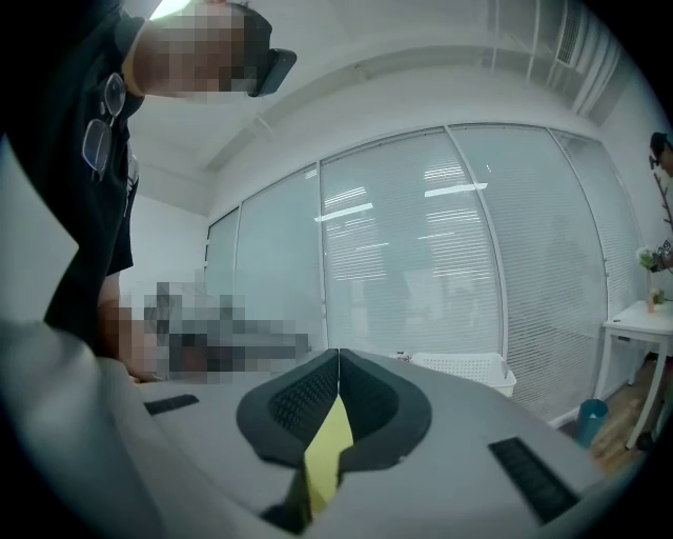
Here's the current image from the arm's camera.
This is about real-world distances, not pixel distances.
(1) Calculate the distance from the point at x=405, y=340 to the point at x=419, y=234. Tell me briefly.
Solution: Roughly 63.3 cm in a straight line.
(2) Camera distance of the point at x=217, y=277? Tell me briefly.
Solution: About 168.9 cm from the camera.
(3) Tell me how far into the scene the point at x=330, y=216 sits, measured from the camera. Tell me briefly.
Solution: 112.4 cm, roughly.
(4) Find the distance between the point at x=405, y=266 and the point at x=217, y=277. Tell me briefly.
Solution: Somewhere around 205.1 cm.
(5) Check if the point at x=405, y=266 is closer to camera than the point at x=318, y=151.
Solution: yes
